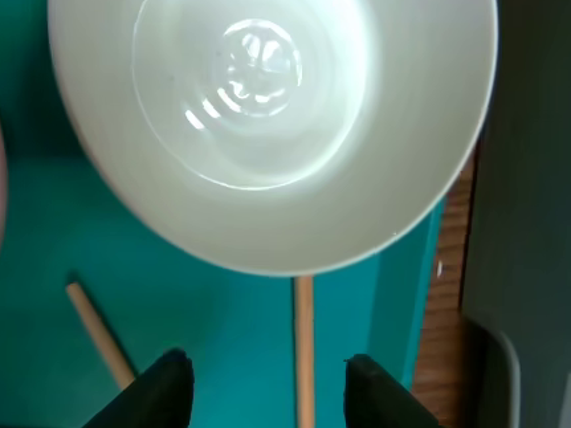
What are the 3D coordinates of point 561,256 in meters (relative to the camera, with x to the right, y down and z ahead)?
(0.104, 0.016, 0.165)

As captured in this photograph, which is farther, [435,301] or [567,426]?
[435,301]

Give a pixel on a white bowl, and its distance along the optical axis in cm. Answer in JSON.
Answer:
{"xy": [269, 113], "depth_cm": 15.4}

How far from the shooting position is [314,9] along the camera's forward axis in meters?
0.151

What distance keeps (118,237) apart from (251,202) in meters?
0.048

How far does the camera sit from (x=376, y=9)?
146 millimetres

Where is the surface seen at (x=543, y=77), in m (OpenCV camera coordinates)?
(0.099, -0.052, 0.168)

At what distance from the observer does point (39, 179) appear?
13.6 cm

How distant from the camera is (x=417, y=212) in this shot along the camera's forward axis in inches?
5.12

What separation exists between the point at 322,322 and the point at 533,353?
0.285 feet

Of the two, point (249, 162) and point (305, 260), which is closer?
point (305, 260)

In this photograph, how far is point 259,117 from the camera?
154 millimetres

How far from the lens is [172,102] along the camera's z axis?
0.468ft

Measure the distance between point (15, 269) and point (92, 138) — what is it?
74mm

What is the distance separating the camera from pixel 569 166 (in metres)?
0.161

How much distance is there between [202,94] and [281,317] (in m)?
0.092

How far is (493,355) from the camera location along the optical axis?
211 mm

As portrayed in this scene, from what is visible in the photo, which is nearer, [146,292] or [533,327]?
[146,292]
